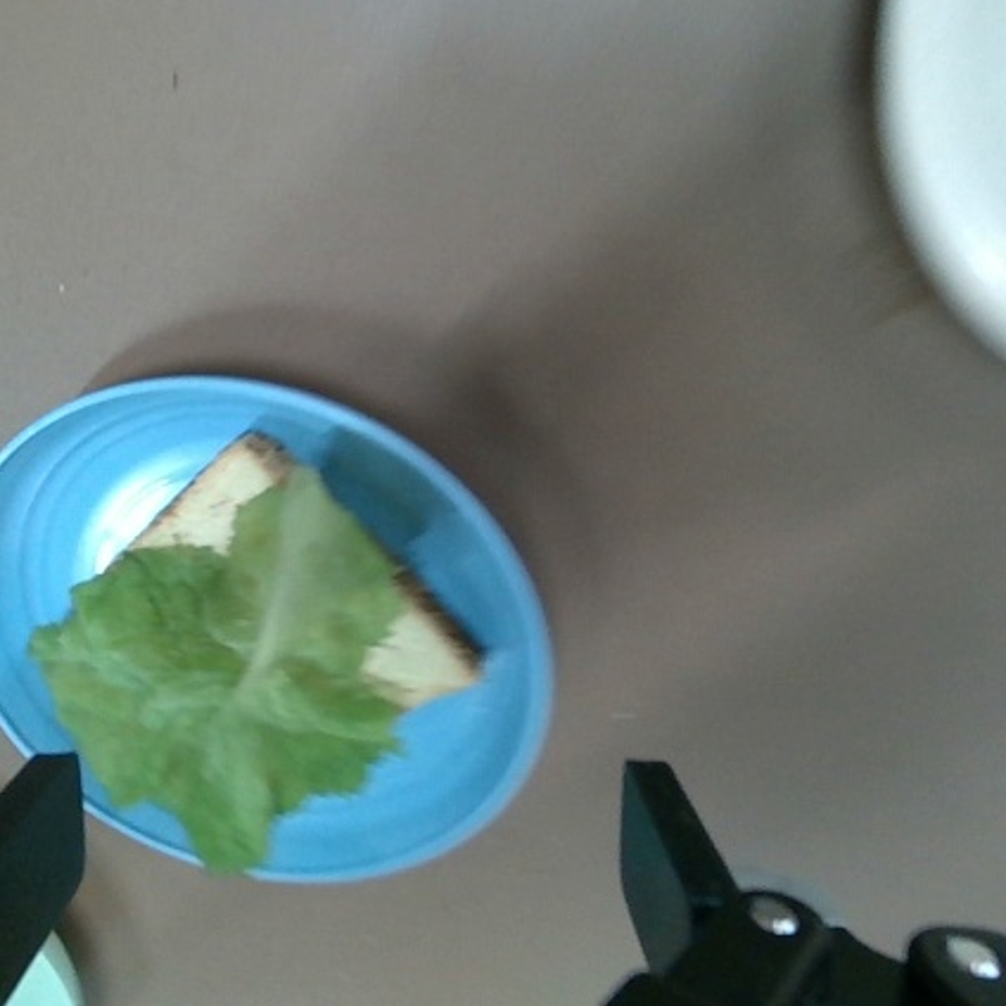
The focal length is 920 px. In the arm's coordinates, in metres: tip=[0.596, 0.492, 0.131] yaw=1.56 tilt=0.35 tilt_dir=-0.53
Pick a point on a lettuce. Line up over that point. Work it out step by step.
Lettuce: at (212, 696)
Going straight down, the gripper lands at: (448, 497)
Offset right in the image ≈ -0.073 m
Offset up in the image ≈ -0.070 m
Image right, in the arm's axes = (cos(yaw), sin(yaw)) = (cos(1.56), sin(1.56)) = (0.011, 1.000)
Image up, in the arm's axes = (-sin(yaw), cos(yaw)) = (-1.000, 0.011)
Move = offset right × image right + offset up × image up = -0.073 × (0.011, 1.000) + (-0.070) × (-1.000, 0.011) = (0.069, -0.074) m
Goal = tip + move = (0.596, 0.492) + (0.069, -0.074) = (0.665, 0.418) m
Length of the move = √(0.069² + (-0.074)²) = 0.101 m
Already lined up (within 0.02 m)? 0.101 ≥ 0.02, so no
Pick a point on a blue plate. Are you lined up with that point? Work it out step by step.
Blue plate: at (79, 482)
Going straight down, the gripper lands at: (448, 497)
Offset right in the image ≈ -0.122 m
Offset up in the image ≈ -0.010 m
Image right, in the arm's axes = (cos(yaw), sin(yaw)) = (cos(1.56), sin(1.56)) = (0.011, 1.000)
Image up, in the arm's axes = (-sin(yaw), cos(yaw)) = (-1.000, 0.011)
Move = offset right × image right + offset up × image up = -0.122 × (0.011, 1.000) + (-0.010) × (-1.000, 0.011) = (0.009, -0.122) m
Goal = tip + move = (0.596, 0.492) + (0.009, -0.122) = (0.605, 0.370) m
Length of the move = √(0.009² + (-0.122)²) = 0.122 m
Lined up (within 0.02 m)? 0.122 ≥ 0.02, so no
